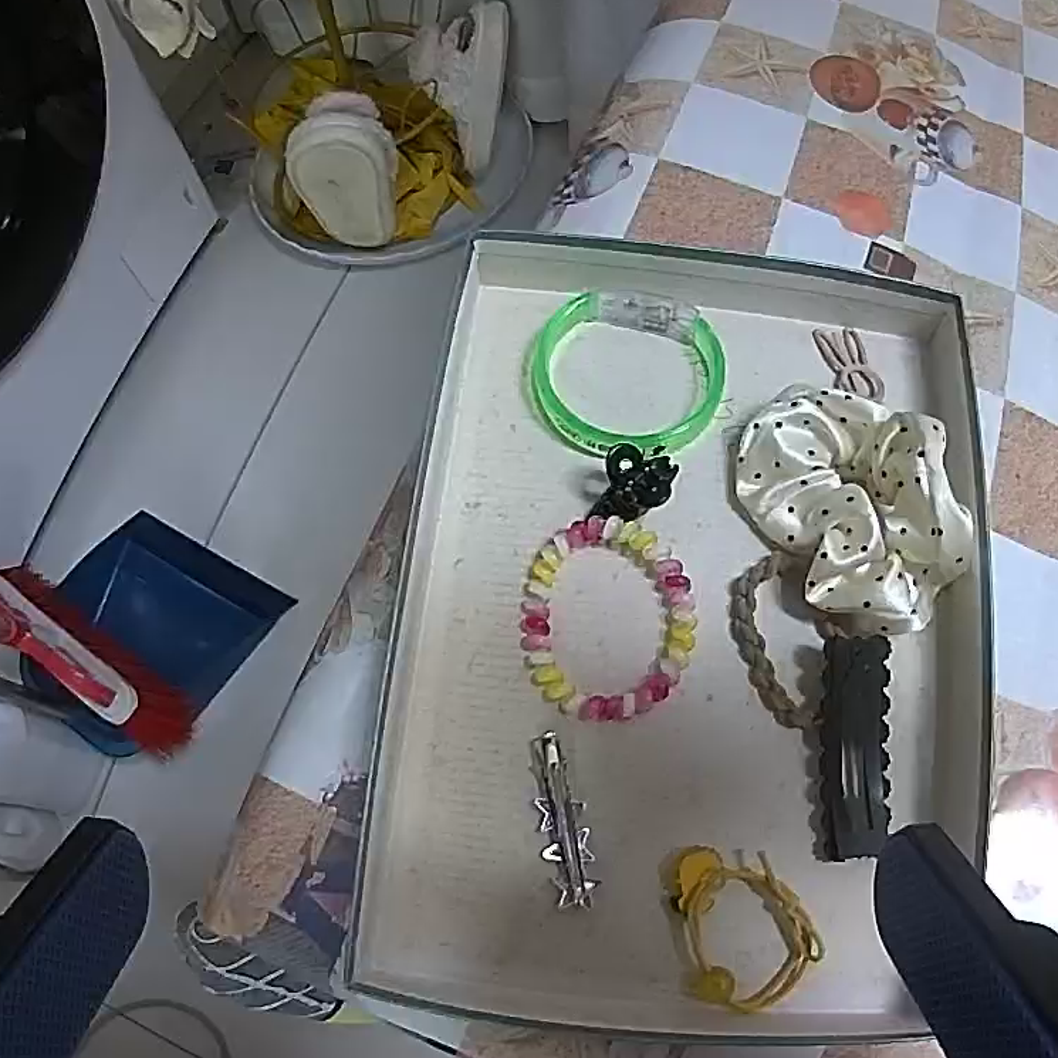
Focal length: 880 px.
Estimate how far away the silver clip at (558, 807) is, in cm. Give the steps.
Physical span ≈ 6.4 cm
Edges: (544, 732), (577, 908)
Span in pixels = √((577 - 544)² + (908 - 732)²) = 179 px
Distance from the camera = focal length · physical span / span in pixels = 880 · 6.4 / 179 = 31.5 cm
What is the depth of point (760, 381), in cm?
34.9
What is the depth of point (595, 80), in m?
0.984
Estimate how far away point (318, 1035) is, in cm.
79.8
